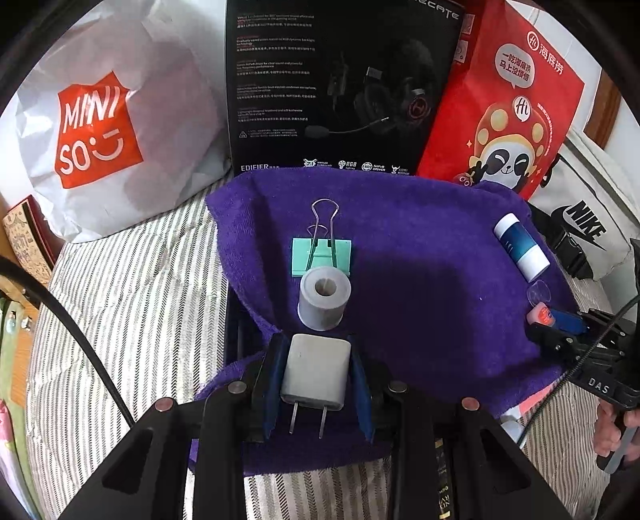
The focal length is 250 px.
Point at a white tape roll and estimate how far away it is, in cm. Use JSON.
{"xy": [325, 287], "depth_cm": 14.1}
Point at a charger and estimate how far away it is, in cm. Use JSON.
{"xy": [314, 381], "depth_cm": 9.3}
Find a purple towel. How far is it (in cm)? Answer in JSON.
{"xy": [439, 306], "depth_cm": 17.1}
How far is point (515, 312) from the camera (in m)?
0.174
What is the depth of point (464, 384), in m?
0.137
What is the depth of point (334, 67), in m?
0.152
